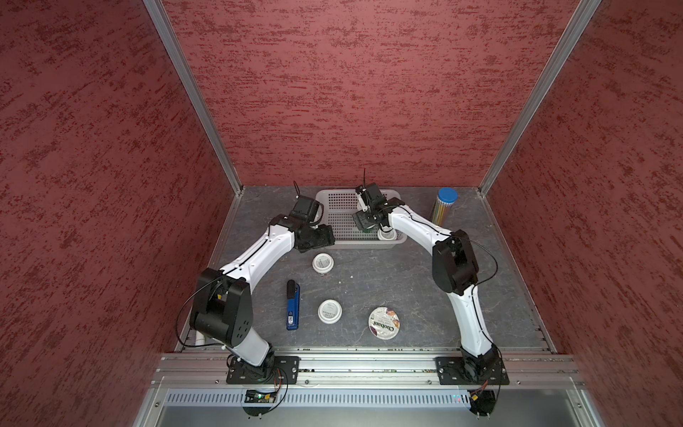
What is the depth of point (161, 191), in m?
0.768
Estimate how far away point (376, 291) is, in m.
0.916
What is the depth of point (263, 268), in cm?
52.6
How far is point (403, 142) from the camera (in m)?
1.079
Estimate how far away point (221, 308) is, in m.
0.474
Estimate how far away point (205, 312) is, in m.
0.457
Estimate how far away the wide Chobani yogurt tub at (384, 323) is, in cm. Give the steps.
Edges: (368, 323), (400, 323)
Physical span ≈ 9.8 cm
Apparent span = 400 − 368 = 32 px
Focal length ≈ 260 px
Depth = focal length × physical span / apparent span = 260 × 9.8 / 32 = 79.6 cm
